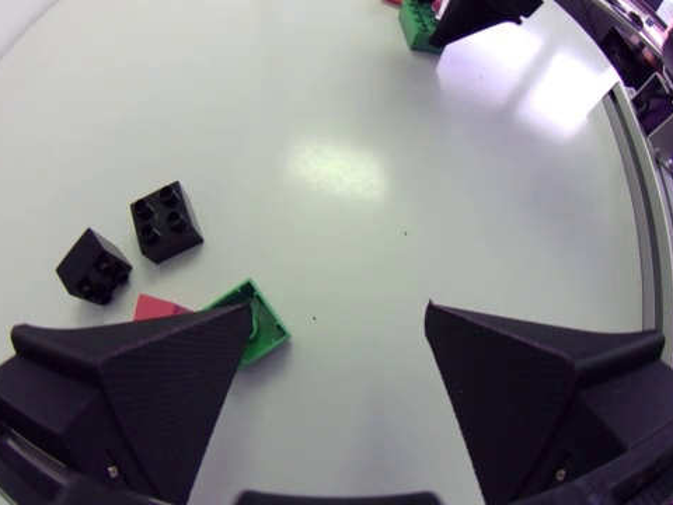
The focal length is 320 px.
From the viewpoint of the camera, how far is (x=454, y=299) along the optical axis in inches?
6.55

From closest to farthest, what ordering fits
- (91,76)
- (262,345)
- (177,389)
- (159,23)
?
(177,389), (262,345), (91,76), (159,23)

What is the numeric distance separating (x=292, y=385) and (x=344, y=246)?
7.7 cm

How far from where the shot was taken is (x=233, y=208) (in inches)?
6.67

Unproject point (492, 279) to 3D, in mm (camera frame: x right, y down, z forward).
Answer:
(92, 17, 172)

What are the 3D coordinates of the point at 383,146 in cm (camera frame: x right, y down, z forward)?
(3.0, -6.6, 19.2)

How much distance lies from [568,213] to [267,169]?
0.721 ft

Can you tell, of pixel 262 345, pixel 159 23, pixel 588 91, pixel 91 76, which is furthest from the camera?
pixel 588 91

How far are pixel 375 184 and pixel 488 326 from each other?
0.12 metres

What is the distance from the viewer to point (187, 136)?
18.1 centimetres

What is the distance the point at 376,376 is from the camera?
15.0cm

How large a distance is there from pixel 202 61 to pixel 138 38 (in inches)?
3.96

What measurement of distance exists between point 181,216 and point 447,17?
22.9 cm

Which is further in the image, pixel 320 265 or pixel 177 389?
pixel 320 265

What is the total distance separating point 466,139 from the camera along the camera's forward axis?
7.98 inches

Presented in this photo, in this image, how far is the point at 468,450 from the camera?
0.08 meters

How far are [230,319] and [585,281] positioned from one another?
23.0 cm

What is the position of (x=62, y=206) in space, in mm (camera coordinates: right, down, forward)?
(-187, -26, 156)

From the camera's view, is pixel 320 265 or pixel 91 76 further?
pixel 91 76

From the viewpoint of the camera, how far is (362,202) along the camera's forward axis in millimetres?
178

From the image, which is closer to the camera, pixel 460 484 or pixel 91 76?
pixel 460 484

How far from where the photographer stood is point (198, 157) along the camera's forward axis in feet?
0.58

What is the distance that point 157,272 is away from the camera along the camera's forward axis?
0.15 m
